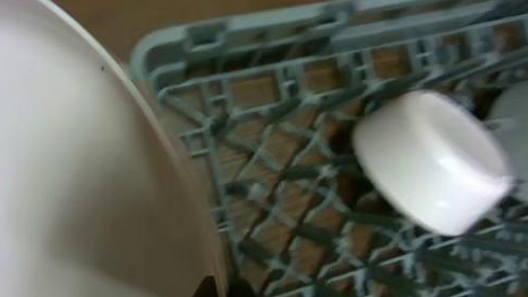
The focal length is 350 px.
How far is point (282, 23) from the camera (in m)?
0.241
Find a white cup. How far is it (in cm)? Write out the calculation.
Pixel: (433, 160)
Edges: (386, 105), (481, 216)
Apparent span = √((481 − 386)² + (216 − 105)²) = 146 px
Actual span ≈ 10.3 cm
Distance = focal length × actual span / apparent span = 350 × 10.3 / 146 = 24.7 cm
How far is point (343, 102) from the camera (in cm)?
32.7
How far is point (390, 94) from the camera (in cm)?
33.1
